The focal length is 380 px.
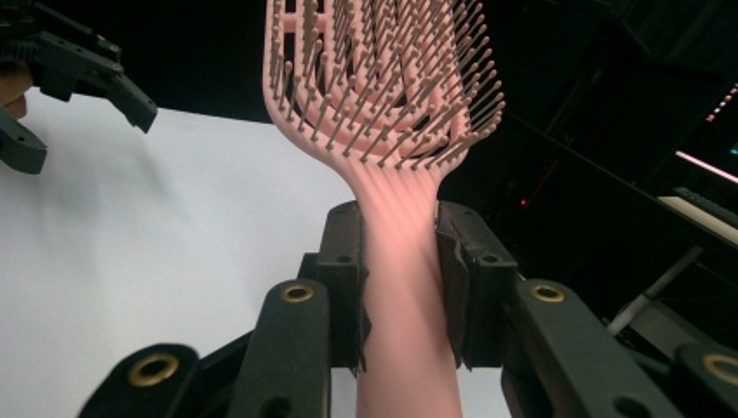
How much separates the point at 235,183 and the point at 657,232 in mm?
1622

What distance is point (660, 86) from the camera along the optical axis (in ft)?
4.51

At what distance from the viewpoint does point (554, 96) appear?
1.63m

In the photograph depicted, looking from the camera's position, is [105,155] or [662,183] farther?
[662,183]

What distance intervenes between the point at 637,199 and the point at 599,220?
0.67 m

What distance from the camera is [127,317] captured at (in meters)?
0.23

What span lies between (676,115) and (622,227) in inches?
17.32

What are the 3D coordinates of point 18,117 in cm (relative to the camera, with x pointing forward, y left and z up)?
(27.1, 25.2, 6.7)

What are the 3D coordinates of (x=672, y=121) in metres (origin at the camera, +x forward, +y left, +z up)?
(1.278, -1.042, 0.305)

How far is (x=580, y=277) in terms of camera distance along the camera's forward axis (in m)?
1.61

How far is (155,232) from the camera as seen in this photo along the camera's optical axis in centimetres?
29.1

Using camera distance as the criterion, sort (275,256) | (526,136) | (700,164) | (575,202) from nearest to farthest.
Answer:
(275,256) < (526,136) < (700,164) < (575,202)

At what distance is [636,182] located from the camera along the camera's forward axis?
4.277ft

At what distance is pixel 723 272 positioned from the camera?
1.24 metres

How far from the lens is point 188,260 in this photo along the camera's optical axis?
0.28 metres

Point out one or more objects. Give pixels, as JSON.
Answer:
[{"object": "handle", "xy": [401, 288]}]

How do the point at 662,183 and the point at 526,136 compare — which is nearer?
the point at 526,136

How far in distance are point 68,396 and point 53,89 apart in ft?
0.69
